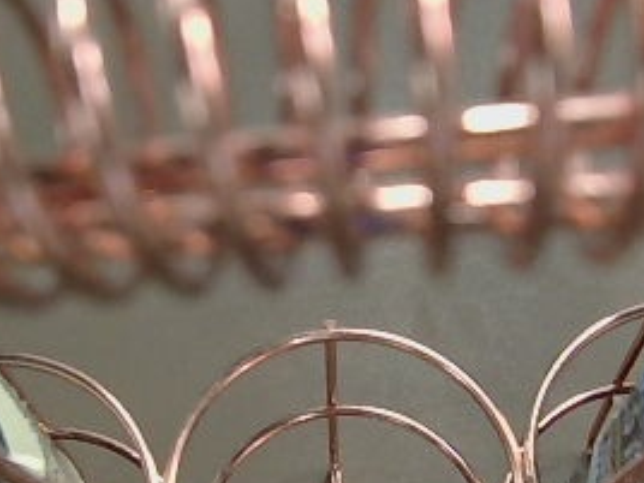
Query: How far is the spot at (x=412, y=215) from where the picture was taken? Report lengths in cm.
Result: 6.3 cm.
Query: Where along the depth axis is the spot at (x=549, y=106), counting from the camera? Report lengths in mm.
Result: 60 mm.
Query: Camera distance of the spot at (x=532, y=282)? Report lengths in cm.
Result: 41.2 cm.
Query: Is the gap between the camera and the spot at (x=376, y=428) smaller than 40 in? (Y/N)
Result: Y.
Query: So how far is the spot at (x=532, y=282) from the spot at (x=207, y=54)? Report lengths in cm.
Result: 35.4 cm.
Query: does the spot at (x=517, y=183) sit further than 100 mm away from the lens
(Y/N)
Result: N.
